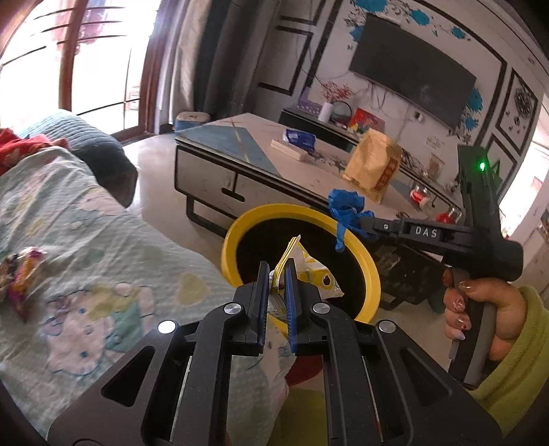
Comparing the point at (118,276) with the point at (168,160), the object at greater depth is the point at (168,160).
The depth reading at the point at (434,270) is 66.0 cm.
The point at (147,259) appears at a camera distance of 18.0 cm.
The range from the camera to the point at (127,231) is 19.2 cm.
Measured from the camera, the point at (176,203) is 110.2 cm away.
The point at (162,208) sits 105.1 cm from the camera.
